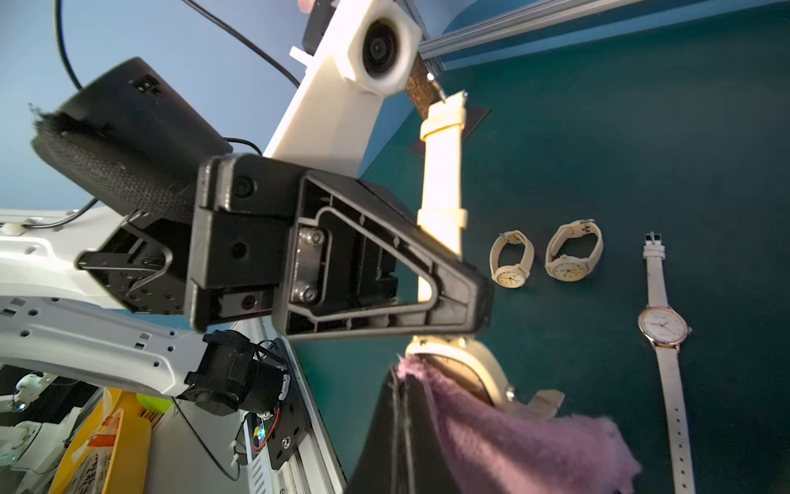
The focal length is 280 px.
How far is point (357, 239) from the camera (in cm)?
11.8
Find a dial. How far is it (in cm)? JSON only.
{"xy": [662, 325], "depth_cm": 23.5}
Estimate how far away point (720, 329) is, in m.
0.219
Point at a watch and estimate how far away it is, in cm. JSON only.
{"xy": [569, 268], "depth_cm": 29.0}
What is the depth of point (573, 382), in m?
0.251
